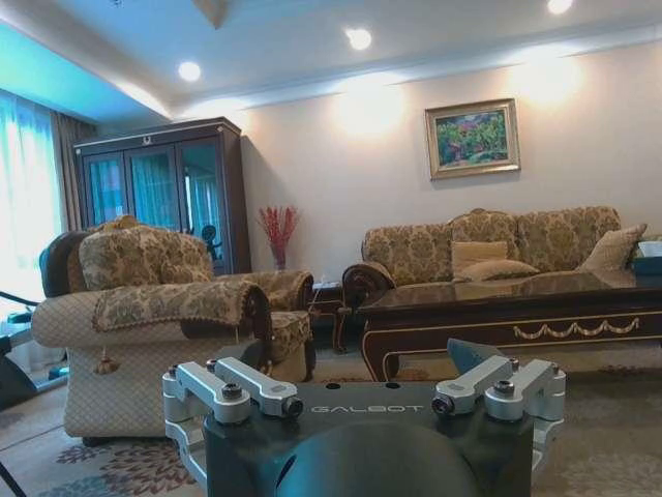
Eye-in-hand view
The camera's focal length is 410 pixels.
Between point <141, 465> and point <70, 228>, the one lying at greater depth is point <70, 228>.
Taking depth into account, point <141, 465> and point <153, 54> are 10.5 ft apart.
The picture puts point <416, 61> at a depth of 12.7 ft.
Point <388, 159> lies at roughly 12.9 ft from the camera.
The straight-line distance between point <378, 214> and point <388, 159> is 1.8 ft.
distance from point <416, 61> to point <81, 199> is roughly 11.7 ft
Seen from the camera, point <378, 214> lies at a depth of 12.9 ft.
